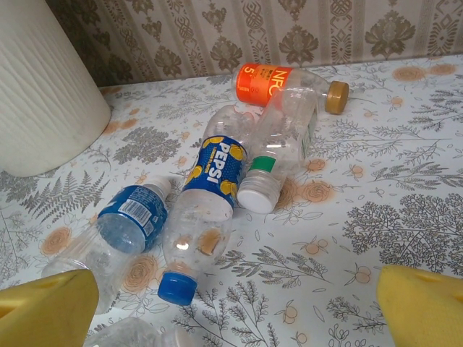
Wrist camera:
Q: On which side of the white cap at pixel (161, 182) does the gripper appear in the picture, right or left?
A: Right
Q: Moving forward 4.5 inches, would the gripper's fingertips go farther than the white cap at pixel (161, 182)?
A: No
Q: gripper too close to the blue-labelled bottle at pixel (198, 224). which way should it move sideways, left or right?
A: Right
